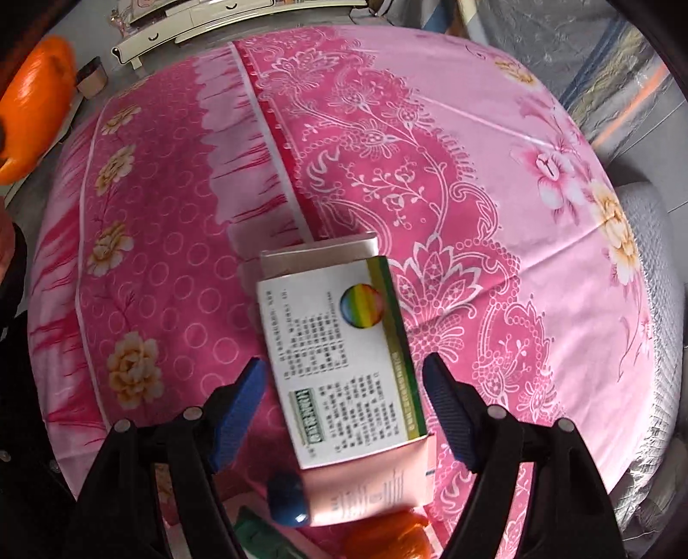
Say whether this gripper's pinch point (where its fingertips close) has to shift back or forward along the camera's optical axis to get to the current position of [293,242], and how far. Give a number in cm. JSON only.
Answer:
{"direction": "forward", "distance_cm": 2.1}

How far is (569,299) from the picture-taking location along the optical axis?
158mm

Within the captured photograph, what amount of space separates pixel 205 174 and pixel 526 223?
24.0 centimetres

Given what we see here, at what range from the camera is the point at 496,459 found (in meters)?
0.049

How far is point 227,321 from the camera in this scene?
13.7cm

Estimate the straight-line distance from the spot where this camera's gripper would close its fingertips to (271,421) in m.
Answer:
0.053

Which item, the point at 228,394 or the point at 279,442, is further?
the point at 279,442

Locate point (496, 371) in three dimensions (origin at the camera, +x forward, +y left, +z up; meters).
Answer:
(0.144, -0.098, -0.051)

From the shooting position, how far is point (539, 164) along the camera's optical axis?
181 mm

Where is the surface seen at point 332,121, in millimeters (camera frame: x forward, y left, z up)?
(168, 9, 129)

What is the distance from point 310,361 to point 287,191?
0.105m

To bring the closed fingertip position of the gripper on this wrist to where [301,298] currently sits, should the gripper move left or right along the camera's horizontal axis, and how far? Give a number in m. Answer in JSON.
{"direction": "left", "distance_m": 0.020}

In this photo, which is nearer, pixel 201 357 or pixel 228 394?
pixel 228 394

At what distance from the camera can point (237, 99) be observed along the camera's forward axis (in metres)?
0.169

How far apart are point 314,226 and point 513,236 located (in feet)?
0.465

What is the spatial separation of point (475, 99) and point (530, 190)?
0.113 m

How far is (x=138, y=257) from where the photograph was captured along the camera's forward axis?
5.31 inches

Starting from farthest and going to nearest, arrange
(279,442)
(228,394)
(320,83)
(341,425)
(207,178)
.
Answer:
(320,83), (207,178), (279,442), (341,425), (228,394)

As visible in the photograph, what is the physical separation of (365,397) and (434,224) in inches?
4.46

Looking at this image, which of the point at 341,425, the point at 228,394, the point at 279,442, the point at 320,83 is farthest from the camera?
the point at 320,83

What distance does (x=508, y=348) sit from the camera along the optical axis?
0.484ft

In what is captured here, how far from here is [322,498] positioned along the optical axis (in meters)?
0.102

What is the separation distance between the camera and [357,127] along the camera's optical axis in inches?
6.64

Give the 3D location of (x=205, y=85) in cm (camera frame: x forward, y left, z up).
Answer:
(17.0, 13.4, 20.0)

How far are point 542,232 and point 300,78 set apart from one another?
24.5 cm

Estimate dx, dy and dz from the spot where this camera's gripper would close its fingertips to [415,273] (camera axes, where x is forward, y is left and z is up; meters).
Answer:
(0.023, -0.041, 0.048)

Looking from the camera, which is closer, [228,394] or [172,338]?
[228,394]
